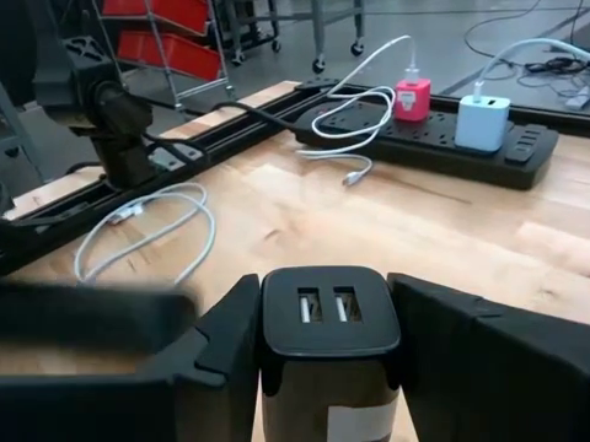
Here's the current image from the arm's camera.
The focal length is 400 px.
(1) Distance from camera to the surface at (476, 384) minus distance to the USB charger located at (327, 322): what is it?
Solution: Roughly -0.9 inches
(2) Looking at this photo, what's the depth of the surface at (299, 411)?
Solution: Roughly 3.5 inches
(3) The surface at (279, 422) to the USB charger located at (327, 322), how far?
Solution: Roughly 1.0 inches
